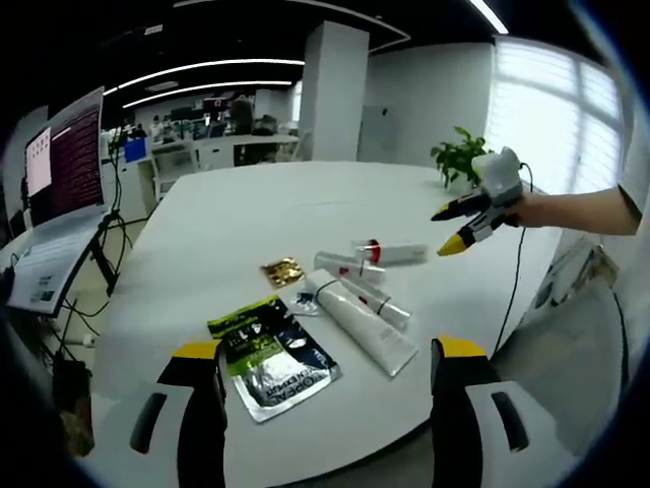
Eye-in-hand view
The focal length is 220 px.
What's the as-the-crow-flies distance from the potted plant at (461,157) to the green-and-black sachet at (270,356)?

About 42.6 in

How much further from the camera does the small gold packet at (284,270) appear to be than the green-and-black sachet at (270,356)?

About 5.6 in

please estimate depth for the potted plant at (461,157)

About 32.9 in

Compute the depth of the white table at (253,219) in camera coordinates.

About 20.8 in

Distance of pixel (452,225) from the lens?

About 24.5 in

Need to know the nearer one: pixel (313,94) or pixel (254,406).

Pixel (254,406)

